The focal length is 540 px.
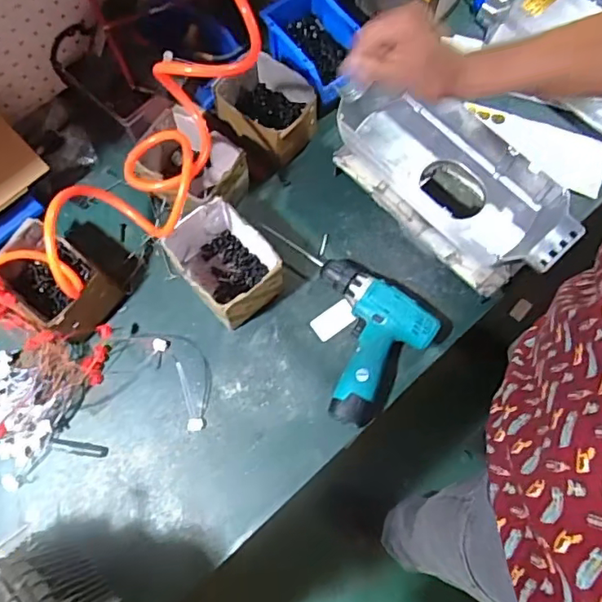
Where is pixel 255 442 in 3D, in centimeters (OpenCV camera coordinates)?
(-6.3, 19.7, 75.6)

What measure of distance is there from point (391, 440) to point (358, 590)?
1.232ft

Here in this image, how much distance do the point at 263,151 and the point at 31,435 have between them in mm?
541

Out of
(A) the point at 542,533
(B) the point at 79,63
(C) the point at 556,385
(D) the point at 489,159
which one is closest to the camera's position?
(A) the point at 542,533

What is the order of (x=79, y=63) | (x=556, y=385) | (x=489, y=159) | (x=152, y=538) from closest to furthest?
(x=556, y=385)
(x=152, y=538)
(x=489, y=159)
(x=79, y=63)

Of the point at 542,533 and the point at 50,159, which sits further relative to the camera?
the point at 50,159

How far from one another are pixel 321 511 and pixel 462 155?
89.3cm

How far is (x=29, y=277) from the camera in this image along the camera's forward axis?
794 millimetres

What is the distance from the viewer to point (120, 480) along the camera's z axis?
2.438 ft

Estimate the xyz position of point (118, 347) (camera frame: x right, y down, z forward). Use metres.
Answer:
(-0.267, 0.069, 0.797)

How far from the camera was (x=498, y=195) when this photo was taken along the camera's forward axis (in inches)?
30.84

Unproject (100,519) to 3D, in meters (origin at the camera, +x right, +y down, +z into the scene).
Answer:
(-0.267, 0.291, 0.725)

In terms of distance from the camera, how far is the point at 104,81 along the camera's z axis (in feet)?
3.00

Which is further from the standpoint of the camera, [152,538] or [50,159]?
[50,159]

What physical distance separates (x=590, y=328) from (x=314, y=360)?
1.648 feet

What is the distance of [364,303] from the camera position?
77.0cm

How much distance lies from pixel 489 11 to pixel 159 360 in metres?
0.81

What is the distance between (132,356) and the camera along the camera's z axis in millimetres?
792

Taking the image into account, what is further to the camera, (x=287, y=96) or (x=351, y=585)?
(x=351, y=585)

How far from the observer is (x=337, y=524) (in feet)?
4.30

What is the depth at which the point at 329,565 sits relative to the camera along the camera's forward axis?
4.343ft

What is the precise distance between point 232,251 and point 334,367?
0.23 metres

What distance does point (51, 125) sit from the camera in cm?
89.5
